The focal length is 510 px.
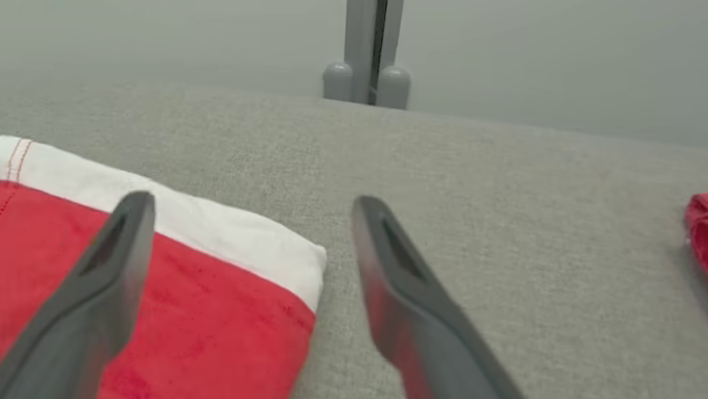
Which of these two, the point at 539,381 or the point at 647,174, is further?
the point at 647,174

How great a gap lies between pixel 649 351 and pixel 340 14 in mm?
495

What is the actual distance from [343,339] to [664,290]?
155 mm

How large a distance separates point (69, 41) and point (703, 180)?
78.3 cm

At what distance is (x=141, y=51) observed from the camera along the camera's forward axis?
69.9cm

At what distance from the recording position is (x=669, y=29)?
1.875ft

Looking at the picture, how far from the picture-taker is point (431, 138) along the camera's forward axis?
1.158ft

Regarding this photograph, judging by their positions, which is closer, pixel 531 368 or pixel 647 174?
pixel 531 368

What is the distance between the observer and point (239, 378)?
17.3cm

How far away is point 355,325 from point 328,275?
0.097 feet

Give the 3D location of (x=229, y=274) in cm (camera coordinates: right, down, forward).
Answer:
(-4.9, 3.0, 19.6)

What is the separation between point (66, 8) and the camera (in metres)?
0.67

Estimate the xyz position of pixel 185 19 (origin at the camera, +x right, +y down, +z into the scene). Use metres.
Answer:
(-0.228, -0.248, 0.650)

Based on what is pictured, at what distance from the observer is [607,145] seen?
1.228 ft

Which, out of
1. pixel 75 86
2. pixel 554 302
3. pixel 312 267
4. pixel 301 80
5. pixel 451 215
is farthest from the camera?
pixel 301 80

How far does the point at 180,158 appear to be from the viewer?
0.31 meters

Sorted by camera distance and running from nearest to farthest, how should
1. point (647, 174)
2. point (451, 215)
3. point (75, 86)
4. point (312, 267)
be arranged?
point (312, 267) → point (451, 215) → point (647, 174) → point (75, 86)

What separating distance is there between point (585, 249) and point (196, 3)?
21.87 inches

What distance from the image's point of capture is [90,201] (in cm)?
19.7

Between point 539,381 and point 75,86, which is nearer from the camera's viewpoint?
point 539,381

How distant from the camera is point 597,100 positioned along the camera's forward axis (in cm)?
63.9

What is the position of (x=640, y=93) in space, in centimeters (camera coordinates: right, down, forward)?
(31.8, -12.1, 62.5)

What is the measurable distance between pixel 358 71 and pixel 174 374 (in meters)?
0.55
